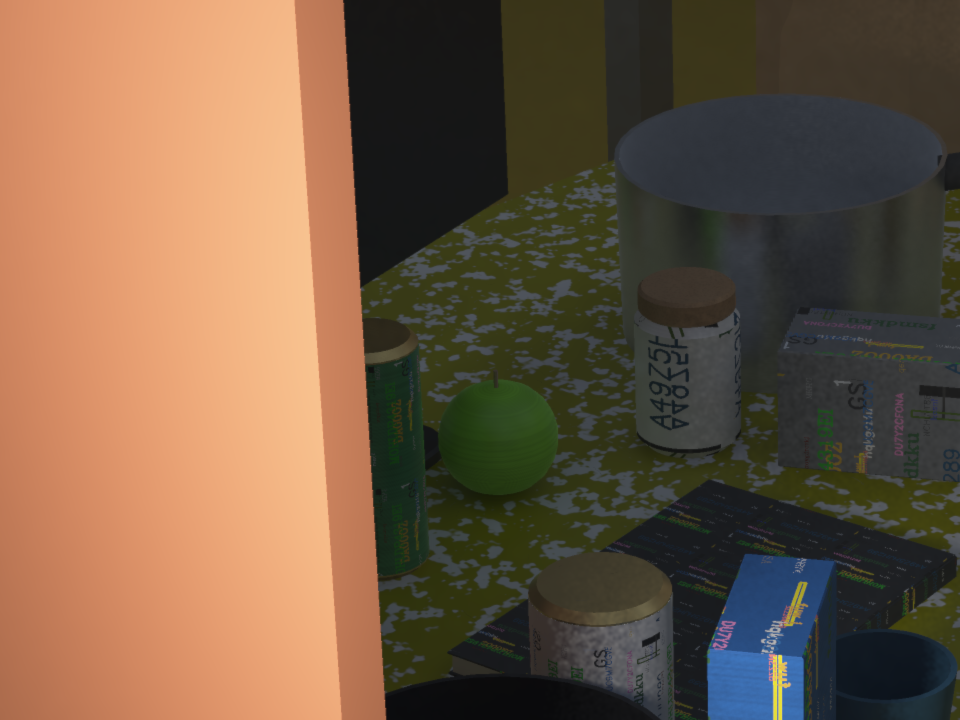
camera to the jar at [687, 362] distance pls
192 cm
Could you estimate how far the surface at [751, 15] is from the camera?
450 cm
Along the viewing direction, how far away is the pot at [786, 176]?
217 cm
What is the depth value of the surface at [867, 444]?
191 cm
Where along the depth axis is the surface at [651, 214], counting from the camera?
201 cm
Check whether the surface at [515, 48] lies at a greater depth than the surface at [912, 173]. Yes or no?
yes
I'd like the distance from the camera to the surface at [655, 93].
354 cm
